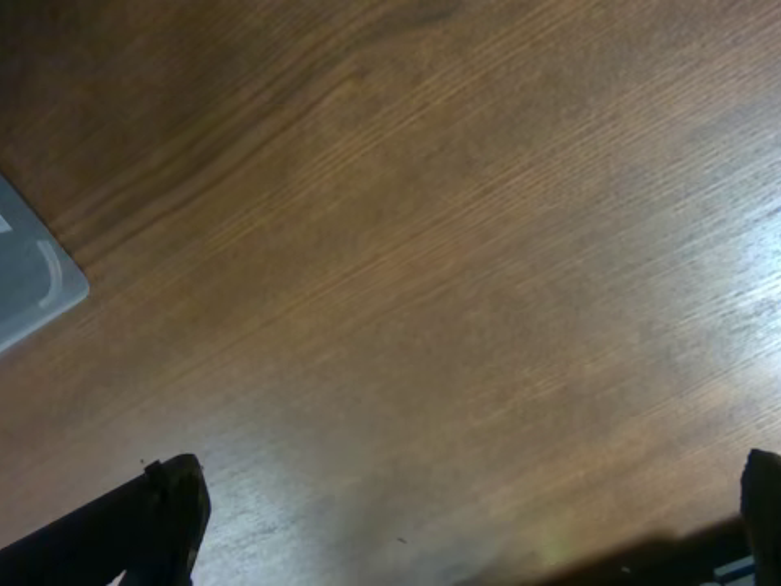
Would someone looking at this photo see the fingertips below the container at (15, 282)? Yes.
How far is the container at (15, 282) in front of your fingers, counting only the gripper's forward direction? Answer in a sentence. The axial distance from the jaws to the container at (15, 282) is 16.8 centimeters.
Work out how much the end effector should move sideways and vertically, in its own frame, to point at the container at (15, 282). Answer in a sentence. The alignment correction needed for the container at (15, 282) in the end effector's frame is 22.5 centimeters left and 3.4 centimeters down.
